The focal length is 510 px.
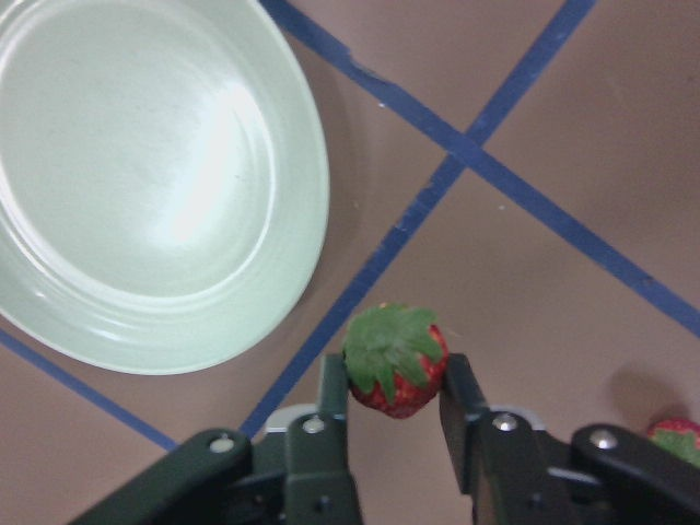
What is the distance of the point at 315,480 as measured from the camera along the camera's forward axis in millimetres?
86

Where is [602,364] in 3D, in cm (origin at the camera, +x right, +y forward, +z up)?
(12.0, 25.2, -5.1)

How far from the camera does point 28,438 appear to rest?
1.057 ft

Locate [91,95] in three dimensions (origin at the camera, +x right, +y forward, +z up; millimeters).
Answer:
(-123, 234, 76)

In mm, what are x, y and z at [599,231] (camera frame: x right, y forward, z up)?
(108, 230, 14)

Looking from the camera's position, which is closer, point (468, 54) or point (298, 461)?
point (298, 461)

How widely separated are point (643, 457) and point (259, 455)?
3.03 inches

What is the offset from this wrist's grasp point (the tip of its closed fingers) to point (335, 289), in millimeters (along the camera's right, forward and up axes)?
(-23, 98, 25)

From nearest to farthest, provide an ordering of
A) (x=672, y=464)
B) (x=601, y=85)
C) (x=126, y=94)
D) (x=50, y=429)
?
1. (x=672, y=464)
2. (x=601, y=85)
3. (x=126, y=94)
4. (x=50, y=429)

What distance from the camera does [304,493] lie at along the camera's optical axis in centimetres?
8.2

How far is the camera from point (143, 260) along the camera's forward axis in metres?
0.259

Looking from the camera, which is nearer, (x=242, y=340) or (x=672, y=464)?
(x=672, y=464)

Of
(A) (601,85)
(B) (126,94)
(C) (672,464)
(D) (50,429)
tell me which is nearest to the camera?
(C) (672,464)

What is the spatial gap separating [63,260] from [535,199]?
23.6 centimetres

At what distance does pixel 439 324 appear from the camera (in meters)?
0.256

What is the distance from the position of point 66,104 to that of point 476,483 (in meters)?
0.237

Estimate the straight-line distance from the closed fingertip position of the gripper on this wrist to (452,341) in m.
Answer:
0.106

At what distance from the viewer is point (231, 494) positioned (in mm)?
101

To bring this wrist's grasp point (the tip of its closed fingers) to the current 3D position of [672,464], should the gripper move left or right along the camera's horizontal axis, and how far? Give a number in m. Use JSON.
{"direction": "right", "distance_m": 0.048}

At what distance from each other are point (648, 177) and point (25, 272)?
0.302m

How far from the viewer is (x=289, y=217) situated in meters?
0.233

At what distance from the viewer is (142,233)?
0.254 metres

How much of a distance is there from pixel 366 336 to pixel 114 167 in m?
0.170

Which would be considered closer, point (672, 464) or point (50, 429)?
point (672, 464)

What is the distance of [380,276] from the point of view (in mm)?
252

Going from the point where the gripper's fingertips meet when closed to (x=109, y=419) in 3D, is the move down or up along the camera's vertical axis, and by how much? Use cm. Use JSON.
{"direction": "down", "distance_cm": 5.7}

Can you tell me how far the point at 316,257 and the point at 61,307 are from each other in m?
0.142
